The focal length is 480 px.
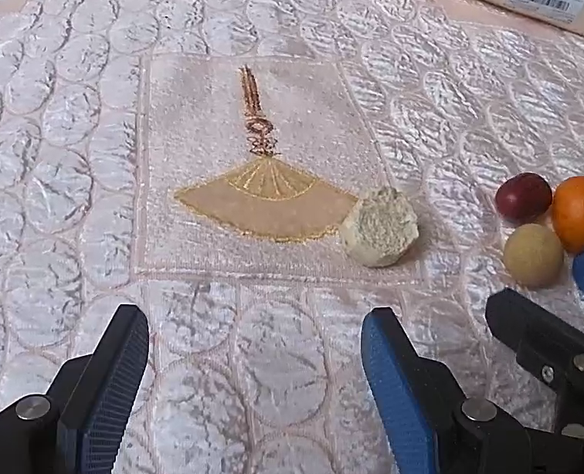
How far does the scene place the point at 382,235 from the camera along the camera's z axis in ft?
0.56

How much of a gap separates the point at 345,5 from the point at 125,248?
0.689 feet

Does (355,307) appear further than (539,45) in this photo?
No

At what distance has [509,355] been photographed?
0.526 ft

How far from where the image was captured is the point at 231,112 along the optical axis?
214mm

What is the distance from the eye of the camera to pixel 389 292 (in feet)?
0.56

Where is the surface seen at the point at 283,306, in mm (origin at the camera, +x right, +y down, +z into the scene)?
(-3, 24, 164)

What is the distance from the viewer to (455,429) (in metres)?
0.08

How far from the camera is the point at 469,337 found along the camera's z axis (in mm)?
162

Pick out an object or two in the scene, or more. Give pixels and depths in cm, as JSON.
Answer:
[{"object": "embroidered fan motif", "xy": [267, 199], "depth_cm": 18.8}]

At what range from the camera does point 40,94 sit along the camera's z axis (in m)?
0.21

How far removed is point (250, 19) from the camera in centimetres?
26.0

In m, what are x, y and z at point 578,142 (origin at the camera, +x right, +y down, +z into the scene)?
(0.163, -0.050, 0.229)

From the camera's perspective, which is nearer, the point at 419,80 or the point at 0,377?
the point at 0,377

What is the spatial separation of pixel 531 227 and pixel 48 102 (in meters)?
0.23

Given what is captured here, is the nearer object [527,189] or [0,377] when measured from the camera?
[0,377]

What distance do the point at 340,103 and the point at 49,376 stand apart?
17.6 cm

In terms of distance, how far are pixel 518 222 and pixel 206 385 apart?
0.460 feet
